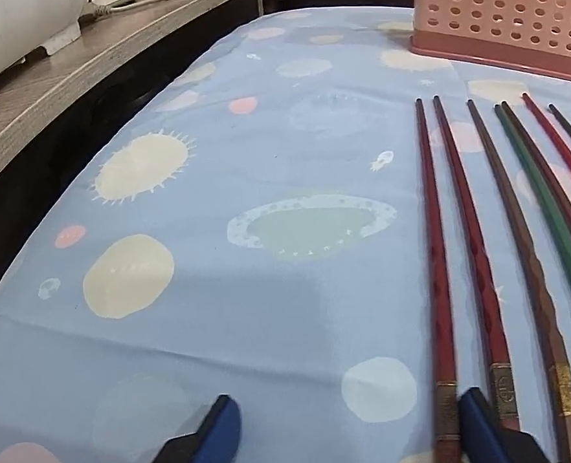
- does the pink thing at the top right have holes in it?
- yes, its side is covered in small holes.
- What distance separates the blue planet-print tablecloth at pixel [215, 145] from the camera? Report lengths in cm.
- Approx. 23.7 cm.
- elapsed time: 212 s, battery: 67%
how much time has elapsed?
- 212 s have elapsed.
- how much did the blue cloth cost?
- i can't tell what the cloth cost from a photo.
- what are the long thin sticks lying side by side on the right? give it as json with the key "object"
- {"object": "chopsticks"}
